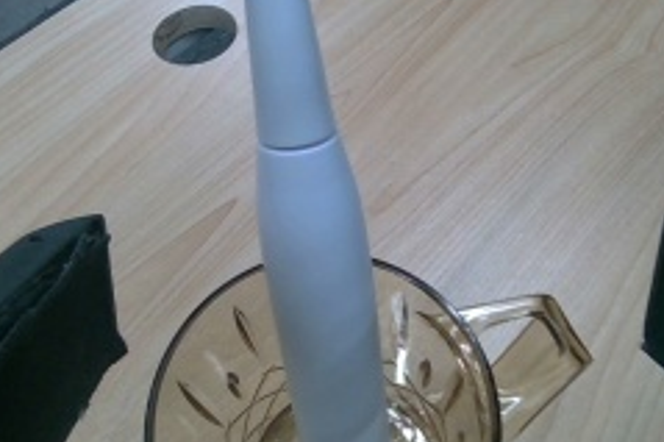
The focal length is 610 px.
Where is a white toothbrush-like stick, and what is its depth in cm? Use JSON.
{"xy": [309, 237], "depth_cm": 11.6}
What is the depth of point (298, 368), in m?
0.132
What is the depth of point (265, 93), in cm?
11.0
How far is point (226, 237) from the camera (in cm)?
27.2
